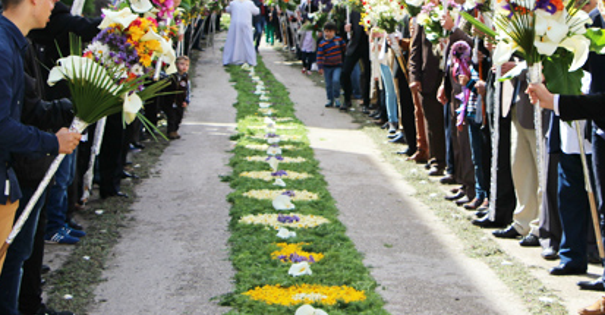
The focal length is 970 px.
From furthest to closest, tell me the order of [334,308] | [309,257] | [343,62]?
[343,62] > [309,257] > [334,308]

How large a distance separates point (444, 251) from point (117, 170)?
12.5 ft

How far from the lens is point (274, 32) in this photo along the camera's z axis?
37.0 meters

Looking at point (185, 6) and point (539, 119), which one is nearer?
point (539, 119)

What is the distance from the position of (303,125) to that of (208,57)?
13.3 metres

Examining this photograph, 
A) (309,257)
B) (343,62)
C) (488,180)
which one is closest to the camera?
(309,257)

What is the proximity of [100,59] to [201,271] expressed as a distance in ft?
5.99

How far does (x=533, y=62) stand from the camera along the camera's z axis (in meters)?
6.02

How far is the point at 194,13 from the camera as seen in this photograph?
20841 mm

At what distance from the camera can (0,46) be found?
15.6 feet

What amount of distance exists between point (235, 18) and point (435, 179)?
13931 millimetres

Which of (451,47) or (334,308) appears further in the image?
(451,47)

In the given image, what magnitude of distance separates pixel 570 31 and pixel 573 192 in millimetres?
1815

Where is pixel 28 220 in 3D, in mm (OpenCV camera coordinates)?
(-1512, 347, 5461)

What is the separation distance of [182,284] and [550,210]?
3.07m

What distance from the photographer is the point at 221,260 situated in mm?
7733

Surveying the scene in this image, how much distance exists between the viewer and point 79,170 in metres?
9.82

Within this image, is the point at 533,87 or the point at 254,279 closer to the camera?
the point at 533,87

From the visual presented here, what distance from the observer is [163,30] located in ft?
30.2

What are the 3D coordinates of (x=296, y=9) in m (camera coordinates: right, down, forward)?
(-0.18, -4.54, 29.82)

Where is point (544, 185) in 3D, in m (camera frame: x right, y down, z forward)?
(1.82, 0.21, 7.24)

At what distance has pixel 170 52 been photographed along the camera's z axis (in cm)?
661

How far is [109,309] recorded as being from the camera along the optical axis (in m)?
6.46
